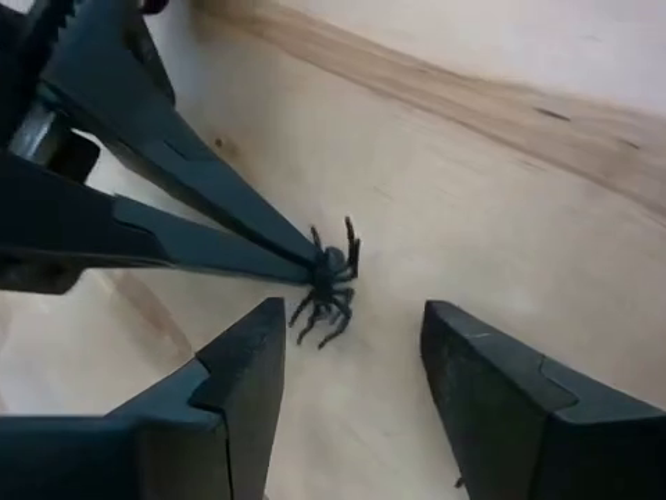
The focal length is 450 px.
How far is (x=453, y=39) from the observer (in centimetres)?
11.1

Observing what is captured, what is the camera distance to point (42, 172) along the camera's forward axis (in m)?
0.096

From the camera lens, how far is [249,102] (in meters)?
0.145

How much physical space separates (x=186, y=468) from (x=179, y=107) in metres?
0.146

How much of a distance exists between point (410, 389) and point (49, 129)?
112 mm

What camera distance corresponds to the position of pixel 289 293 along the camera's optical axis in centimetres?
13.3

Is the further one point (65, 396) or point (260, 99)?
point (65, 396)

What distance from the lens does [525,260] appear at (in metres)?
0.100

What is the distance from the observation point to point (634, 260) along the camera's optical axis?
9.0 centimetres

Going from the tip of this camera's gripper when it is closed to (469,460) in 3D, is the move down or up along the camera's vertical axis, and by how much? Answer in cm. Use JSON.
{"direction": "down", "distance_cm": 2.1}

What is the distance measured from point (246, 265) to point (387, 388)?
47 mm

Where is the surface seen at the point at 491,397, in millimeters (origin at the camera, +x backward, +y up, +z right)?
(-76, -25, 26)

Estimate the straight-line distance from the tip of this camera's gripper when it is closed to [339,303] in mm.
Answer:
14

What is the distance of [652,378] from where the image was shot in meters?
0.087

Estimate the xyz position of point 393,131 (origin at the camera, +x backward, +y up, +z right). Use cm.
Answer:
(-11.8, 3.1, 1.6)

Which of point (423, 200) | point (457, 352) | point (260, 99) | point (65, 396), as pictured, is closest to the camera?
point (457, 352)

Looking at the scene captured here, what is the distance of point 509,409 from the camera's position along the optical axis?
0.231ft

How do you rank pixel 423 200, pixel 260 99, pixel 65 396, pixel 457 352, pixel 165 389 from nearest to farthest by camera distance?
pixel 165 389
pixel 457 352
pixel 423 200
pixel 260 99
pixel 65 396

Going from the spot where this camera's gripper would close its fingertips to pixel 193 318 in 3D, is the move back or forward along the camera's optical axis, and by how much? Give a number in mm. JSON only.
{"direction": "forward", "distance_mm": 44}

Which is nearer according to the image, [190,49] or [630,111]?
[630,111]

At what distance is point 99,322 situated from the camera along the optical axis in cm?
18.2

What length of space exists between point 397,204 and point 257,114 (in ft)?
0.190

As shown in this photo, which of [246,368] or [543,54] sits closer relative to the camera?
[246,368]

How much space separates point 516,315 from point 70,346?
182 millimetres

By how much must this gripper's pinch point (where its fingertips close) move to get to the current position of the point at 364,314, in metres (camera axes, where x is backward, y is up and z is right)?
(-0.010, 0.001, 0.000)

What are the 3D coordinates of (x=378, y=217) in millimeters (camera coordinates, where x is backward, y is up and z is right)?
(-119, 9, 12)

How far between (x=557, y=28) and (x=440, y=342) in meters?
0.073
